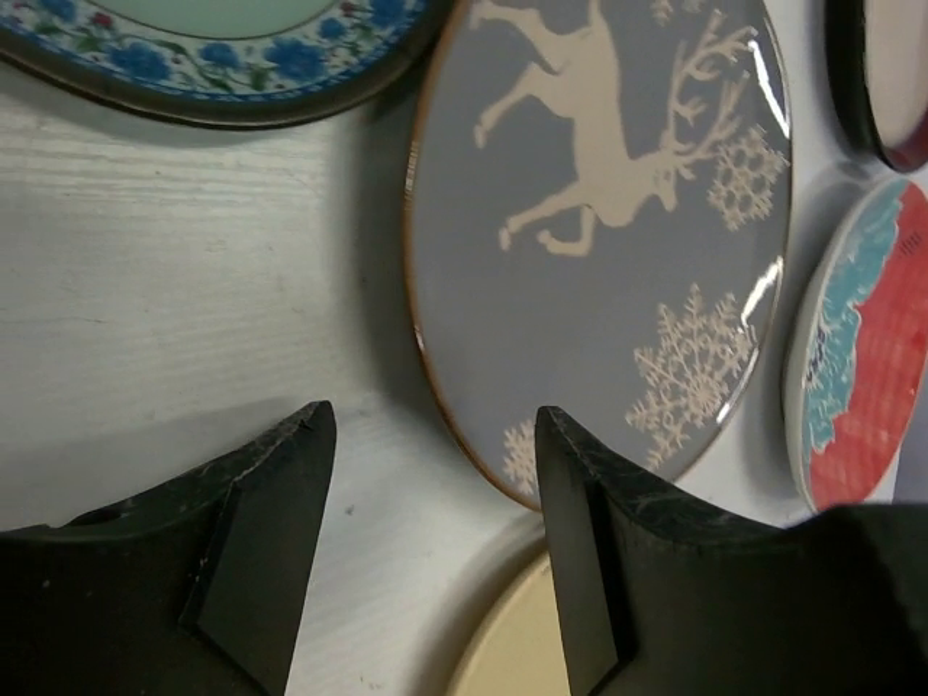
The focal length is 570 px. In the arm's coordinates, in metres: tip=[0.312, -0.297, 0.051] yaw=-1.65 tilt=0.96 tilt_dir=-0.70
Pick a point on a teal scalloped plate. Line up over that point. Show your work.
Teal scalloped plate: at (218, 64)
Where the gripper would land: (373, 397)
Error right in the image ≈ -0.044 m
Error up in the image ≈ 0.083 m
Image right, in the arm's axes = (cos(yaw), sin(yaw)) = (cos(-1.65), sin(-1.65)) = (-0.079, -0.997)
Image up, in the arm's axes = (-sin(yaw), cos(yaw)) = (0.997, -0.079)
Move = error right × image right + error up × image up = -0.044 × (-0.079, -0.997) + 0.083 × (0.997, -0.079) = (0.086, 0.037) m
Goal = tip + move = (0.312, -0.297) + (0.086, 0.037) = (0.398, -0.260) m
Distance to move = √(0.086² + 0.037²) = 0.094 m
Lined up before the move (within 0.02 m)? 0.094 ≥ 0.02, so no
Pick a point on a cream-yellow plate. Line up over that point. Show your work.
Cream-yellow plate: at (514, 659)
Where the gripper would land: (373, 397)
Error right in the image ≈ 0.061 m
Error up in the image ≈ -0.116 m
Image right, in the arm's axes = (cos(yaw), sin(yaw)) = (cos(-1.65), sin(-1.65)) = (-0.079, -0.997)
Image up, in the arm's axes = (-sin(yaw), cos(yaw)) = (0.997, -0.079)
Move = error right × image right + error up × image up = 0.061 × (-0.079, -0.997) + (-0.116) × (0.997, -0.079) = (-0.120, -0.052) m
Goal = tip + move = (0.312, -0.297) + (-0.120, -0.052) = (0.192, -0.349) m
Distance to move = √((-0.120)² + (-0.052)²) = 0.131 m
Lined up before the move (within 0.02 m)? 0.131 ≥ 0.02, so no
